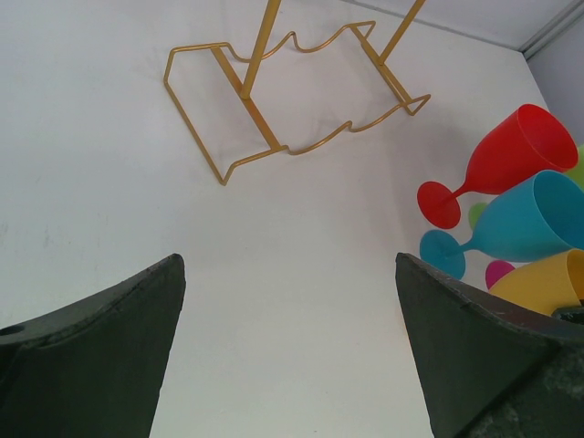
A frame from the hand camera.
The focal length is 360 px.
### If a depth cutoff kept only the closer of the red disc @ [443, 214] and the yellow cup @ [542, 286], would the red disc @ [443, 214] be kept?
no

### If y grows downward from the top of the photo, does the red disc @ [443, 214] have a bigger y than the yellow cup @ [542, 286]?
no

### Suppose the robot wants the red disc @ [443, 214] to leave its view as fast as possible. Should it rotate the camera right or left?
left

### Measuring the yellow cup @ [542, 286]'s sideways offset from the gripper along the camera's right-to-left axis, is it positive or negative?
negative

